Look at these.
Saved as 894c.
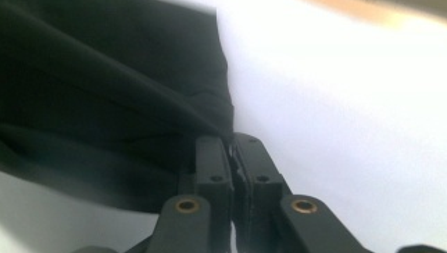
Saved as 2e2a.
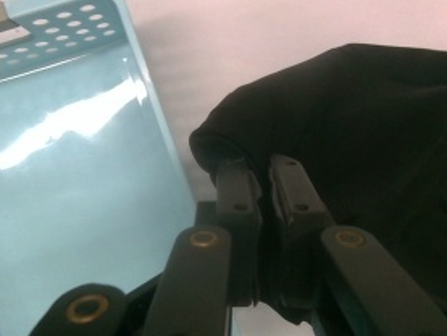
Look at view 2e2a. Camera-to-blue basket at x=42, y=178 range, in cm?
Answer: 28.3 cm
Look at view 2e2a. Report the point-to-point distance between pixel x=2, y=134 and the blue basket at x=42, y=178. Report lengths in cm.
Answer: 4.6 cm
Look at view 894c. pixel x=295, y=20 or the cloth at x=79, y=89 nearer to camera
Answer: the cloth at x=79, y=89
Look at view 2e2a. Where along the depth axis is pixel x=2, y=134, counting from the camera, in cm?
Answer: 27.6 cm
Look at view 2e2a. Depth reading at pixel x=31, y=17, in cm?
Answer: 19.9 cm
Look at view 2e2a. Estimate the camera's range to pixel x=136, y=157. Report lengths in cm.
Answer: 28.8 cm
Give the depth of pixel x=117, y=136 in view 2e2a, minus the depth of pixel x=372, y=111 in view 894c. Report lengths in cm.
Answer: 4.5 cm
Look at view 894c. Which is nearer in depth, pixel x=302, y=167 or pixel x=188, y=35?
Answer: pixel x=302, y=167
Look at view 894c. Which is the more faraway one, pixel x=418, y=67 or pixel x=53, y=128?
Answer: pixel x=418, y=67
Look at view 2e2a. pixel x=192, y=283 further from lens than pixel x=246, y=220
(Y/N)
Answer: N
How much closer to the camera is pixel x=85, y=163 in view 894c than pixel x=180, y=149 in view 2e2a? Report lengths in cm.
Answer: 13.3 cm
